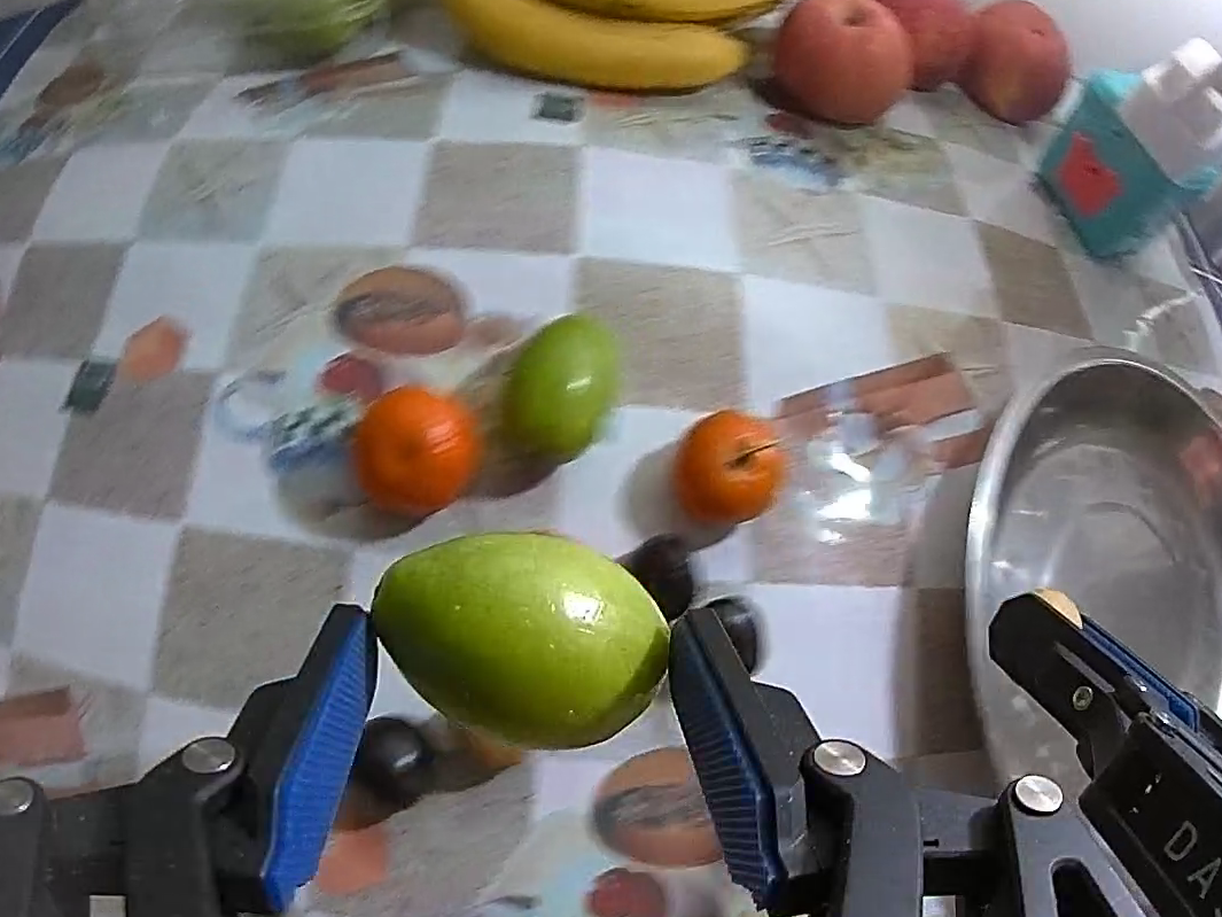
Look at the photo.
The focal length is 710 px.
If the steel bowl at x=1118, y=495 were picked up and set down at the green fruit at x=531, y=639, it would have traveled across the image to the left.
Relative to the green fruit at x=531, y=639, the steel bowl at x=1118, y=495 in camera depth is farther.
